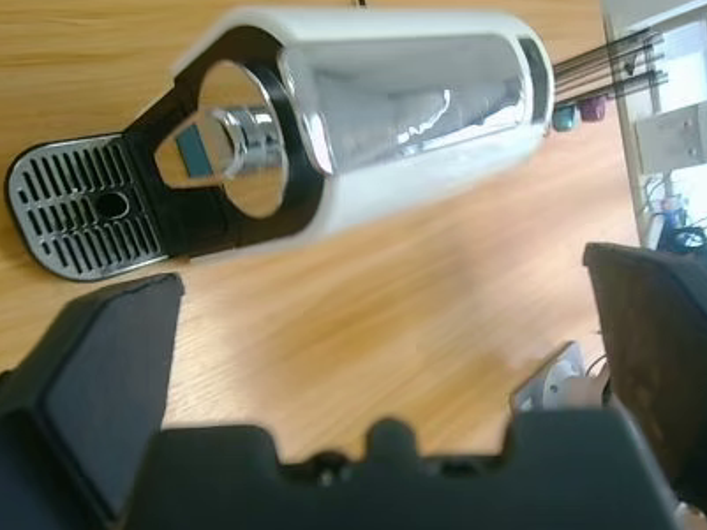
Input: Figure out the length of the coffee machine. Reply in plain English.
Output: Maybe 32.2 cm.
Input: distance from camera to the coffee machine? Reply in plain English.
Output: 22.0 cm.
